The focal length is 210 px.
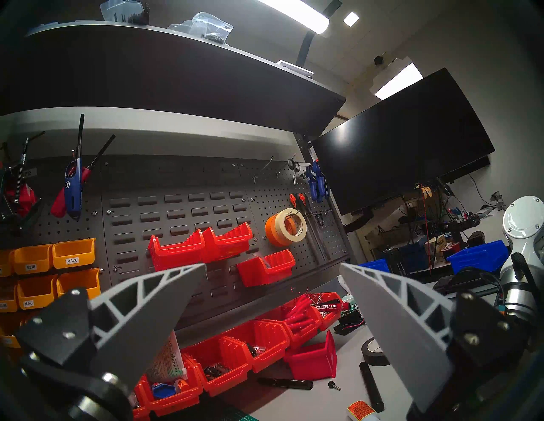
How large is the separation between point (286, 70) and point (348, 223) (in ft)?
2.613

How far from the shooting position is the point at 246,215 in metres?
0.740

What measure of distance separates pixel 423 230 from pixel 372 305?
4.906ft

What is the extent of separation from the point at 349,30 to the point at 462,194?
6.545ft

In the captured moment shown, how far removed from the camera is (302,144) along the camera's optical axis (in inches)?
44.63

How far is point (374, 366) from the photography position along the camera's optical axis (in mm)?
402

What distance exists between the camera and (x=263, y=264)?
1.707 ft

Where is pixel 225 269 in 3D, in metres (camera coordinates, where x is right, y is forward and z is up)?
(-0.139, 0.624, -0.180)

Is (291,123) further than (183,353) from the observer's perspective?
Yes

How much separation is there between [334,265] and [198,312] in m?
0.598

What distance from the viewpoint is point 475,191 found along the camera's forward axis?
164.8 centimetres

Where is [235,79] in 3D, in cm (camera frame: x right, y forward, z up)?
(-12.3, 66.1, 44.7)

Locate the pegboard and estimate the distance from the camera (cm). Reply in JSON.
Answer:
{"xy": [264, 199], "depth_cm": 81.7}

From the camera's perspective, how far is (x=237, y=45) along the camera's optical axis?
1.490m

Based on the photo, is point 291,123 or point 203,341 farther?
point 291,123

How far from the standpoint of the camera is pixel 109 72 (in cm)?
47.0

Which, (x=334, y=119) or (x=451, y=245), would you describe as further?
(x=334, y=119)

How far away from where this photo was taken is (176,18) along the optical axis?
1.131 meters
